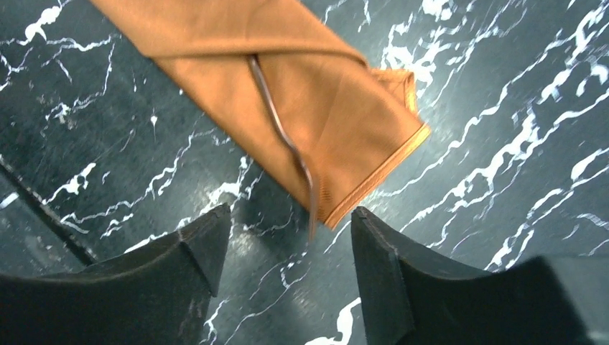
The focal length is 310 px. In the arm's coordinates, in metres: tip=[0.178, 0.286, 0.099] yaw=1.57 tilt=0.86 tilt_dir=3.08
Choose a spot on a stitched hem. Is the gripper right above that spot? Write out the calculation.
Stitched hem: at (390, 164)
Where the gripper would land: (285, 197)
Error right in the picture ≈ 0.070 m
Error up in the picture ≈ 0.024 m
Picture right, in the arm's axes = (cos(yaw), sin(yaw)) = (cos(1.57), sin(1.57)) = (0.001, 1.000)
Picture up, in the arm's axes = (-sin(yaw), cos(yaw)) = (-1.000, 0.001)
Move = error right * picture right + error up * picture up = 0.070 * (0.001, 1.000) + 0.024 * (-1.000, 0.001) = (-0.024, 0.070) m
Goal = tip + move = (0.178, 0.286) + (-0.024, 0.070) = (0.154, 0.356) m
Distance to move = sqrt((-0.024)^2 + 0.070^2) = 0.074 m
Lined up (within 0.02 m)? 0.074 >= 0.02, so no
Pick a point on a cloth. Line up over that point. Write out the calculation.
Cloth: at (354, 126)
Where the gripper would land: (285, 197)
Error right in the picture ≈ 0.048 m
Error up in the picture ≈ 0.050 m
Picture right, in the arm's axes = (cos(yaw), sin(yaw)) = (cos(1.57), sin(1.57)) = (0.001, 1.000)
Picture up, in the arm's axes = (-sin(yaw), cos(yaw)) = (-1.000, 0.001)
Move = error right * picture right + error up * picture up = 0.048 * (0.001, 1.000) + 0.050 * (-1.000, 0.001) = (-0.050, 0.048) m
Goal = tip + move = (0.178, 0.286) + (-0.050, 0.048) = (0.128, 0.334) m
Distance to move = sqrt((-0.050)^2 + 0.048^2) = 0.069 m
Lined up to begin with (within 0.02 m)? 0.069 >= 0.02, so no
